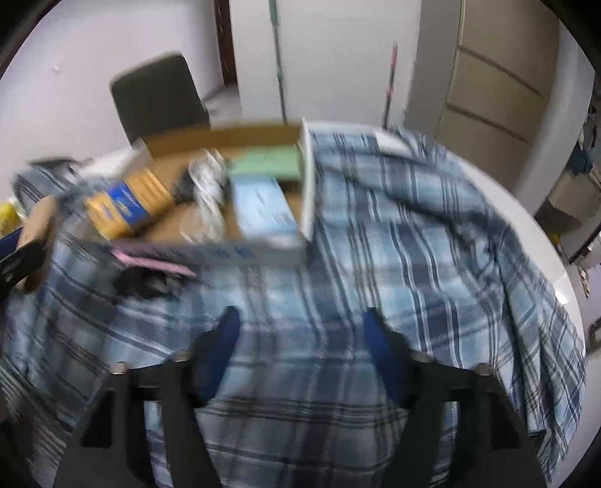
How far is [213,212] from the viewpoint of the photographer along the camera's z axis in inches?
7.09

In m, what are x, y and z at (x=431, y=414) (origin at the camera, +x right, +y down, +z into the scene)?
(0.038, 0.047, 0.046)

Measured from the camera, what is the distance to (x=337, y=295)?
168 millimetres

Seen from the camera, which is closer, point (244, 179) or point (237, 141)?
point (244, 179)

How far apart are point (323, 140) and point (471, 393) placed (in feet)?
1.074

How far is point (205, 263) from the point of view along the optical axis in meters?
0.179

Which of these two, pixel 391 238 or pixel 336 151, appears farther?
pixel 336 151

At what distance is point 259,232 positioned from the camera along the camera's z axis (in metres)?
0.165

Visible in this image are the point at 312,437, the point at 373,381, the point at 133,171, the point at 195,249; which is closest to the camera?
the point at 312,437

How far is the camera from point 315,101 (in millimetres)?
1087

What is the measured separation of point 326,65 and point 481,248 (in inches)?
47.74

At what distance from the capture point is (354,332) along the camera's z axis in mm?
151

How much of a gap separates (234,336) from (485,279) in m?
0.198

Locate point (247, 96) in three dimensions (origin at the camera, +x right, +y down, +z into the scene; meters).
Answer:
(-0.297, -0.884, 1.087)

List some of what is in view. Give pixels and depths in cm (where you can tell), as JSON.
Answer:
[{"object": "yellow-blue packet", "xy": [128, 205], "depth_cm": 18.3}, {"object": "plaid cloth", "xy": [413, 244], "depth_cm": 19.5}, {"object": "pink strip", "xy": [150, 261], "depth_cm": 16.1}, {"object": "round white table", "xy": [533, 225]}, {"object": "green box", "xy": [267, 161], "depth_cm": 23.1}, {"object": "light blue box", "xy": [263, 207], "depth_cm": 17.8}]

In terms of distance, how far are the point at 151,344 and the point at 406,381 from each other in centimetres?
17.2

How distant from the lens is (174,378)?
61 millimetres

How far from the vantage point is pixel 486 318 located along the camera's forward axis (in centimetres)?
12.9
